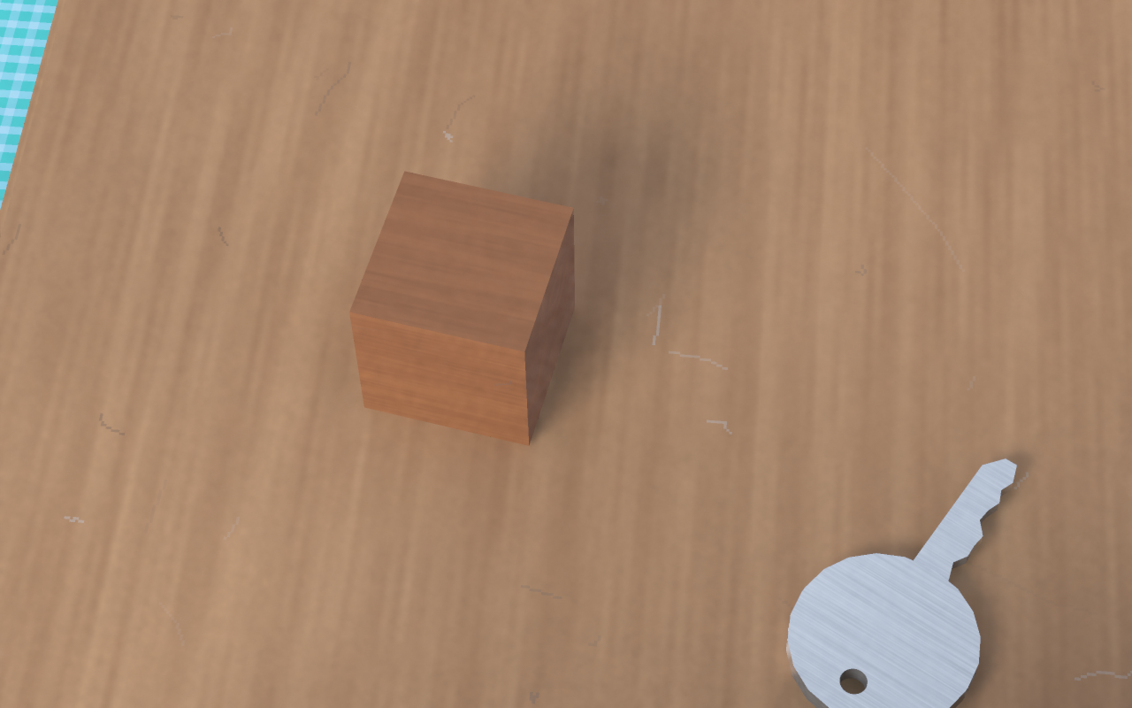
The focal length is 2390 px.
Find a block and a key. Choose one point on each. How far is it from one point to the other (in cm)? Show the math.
Block: pixel (465, 307), depth ≈ 35.0 cm
Key: pixel (897, 616), depth ≈ 34.8 cm
Gap across the image ≈ 7.7 cm
Depth gap = 35.0 − 34.8 = 0.2 cm
Total distance = √(gap across the image² + depth gap²) = √(7.7² + 0.2²) = 7.7 cm
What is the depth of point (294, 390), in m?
0.37
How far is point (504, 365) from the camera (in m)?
0.35
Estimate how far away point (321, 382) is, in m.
0.37
